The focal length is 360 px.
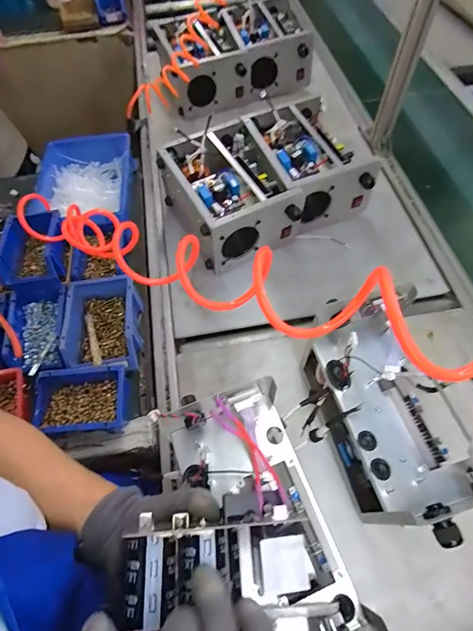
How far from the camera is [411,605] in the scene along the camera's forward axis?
1.678 ft

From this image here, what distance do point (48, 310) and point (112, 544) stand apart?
512 millimetres

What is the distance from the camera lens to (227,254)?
0.756 metres

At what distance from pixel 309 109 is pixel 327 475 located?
827 millimetres

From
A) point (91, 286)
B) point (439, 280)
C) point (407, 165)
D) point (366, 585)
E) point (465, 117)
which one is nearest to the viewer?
point (366, 585)

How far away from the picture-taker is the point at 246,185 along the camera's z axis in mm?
735

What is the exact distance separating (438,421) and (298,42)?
3.454ft

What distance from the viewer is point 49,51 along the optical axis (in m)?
1.399

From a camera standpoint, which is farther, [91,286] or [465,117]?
[465,117]

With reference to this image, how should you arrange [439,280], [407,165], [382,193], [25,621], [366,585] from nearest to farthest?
[25,621]
[366,585]
[439,280]
[382,193]
[407,165]

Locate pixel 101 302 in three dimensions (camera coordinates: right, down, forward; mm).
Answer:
(-271, -27, 716)

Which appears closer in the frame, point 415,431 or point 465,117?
point 415,431

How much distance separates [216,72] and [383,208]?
60.2 cm

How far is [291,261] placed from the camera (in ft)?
2.639

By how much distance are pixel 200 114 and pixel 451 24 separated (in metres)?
0.913

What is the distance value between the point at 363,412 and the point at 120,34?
1.590m

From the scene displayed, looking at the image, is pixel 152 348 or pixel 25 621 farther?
pixel 152 348

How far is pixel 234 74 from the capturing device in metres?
1.018

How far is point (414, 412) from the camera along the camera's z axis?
56.9cm

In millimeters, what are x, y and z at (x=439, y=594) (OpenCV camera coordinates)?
(291, 400, 513)

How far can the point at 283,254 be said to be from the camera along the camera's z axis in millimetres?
810

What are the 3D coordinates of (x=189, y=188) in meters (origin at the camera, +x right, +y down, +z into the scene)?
(-0.102, -0.274, 0.772)

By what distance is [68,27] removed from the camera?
4.426ft
